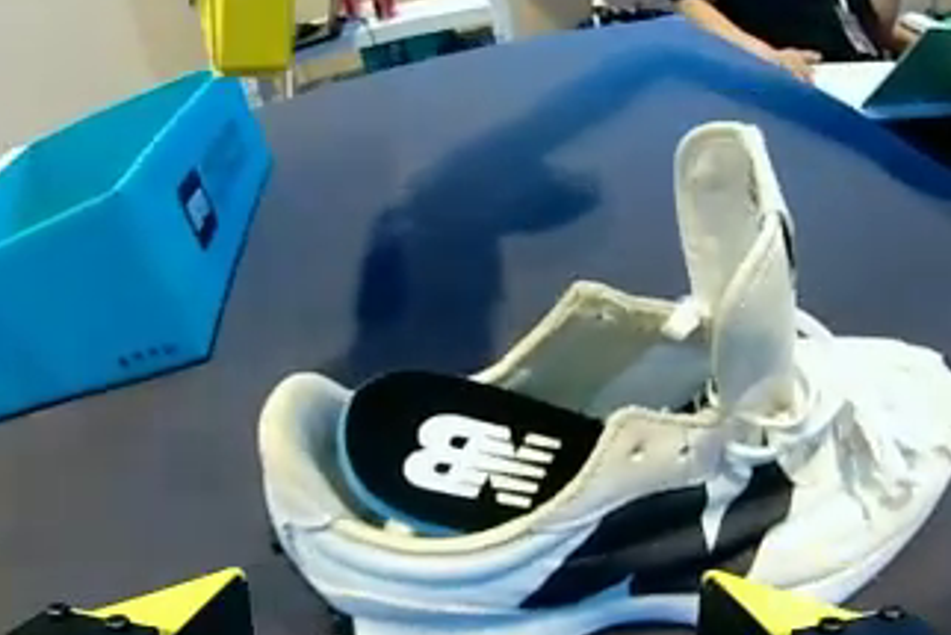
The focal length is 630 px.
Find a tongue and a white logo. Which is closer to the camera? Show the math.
Tongue: at (730, 211), depth ≈ 16.9 cm
White logo: at (462, 456), depth ≈ 19.7 cm
Comparison: 16.9 < 19.7
Closer to the camera: tongue
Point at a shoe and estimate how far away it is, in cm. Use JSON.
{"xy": [725, 420], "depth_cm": 17.3}
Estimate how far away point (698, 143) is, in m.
0.167
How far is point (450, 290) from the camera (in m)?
0.421
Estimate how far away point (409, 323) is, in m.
0.403
